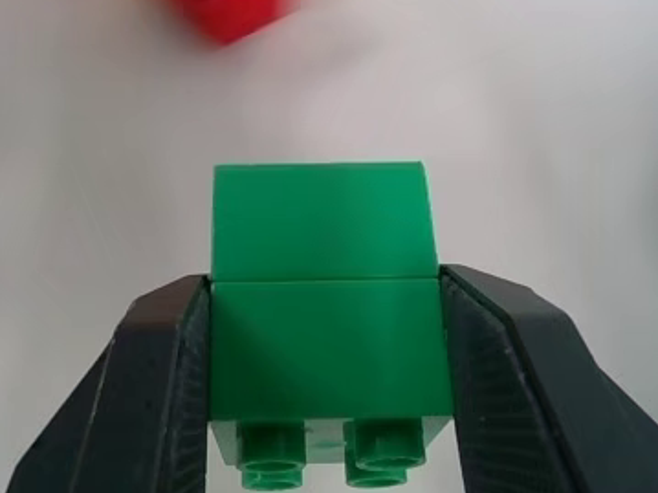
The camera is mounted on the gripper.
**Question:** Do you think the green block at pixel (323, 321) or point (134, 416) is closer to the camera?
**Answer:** Point (134, 416) is nearer.

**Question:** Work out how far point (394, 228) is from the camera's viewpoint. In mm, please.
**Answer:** That's 102 millimetres.

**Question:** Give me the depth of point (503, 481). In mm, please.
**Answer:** Estimated at 74 millimetres.

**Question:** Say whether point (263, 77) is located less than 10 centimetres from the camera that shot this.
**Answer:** No

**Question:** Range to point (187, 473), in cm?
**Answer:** Approximately 7.1 centimetres.

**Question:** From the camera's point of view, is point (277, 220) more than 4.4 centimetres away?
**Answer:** Yes

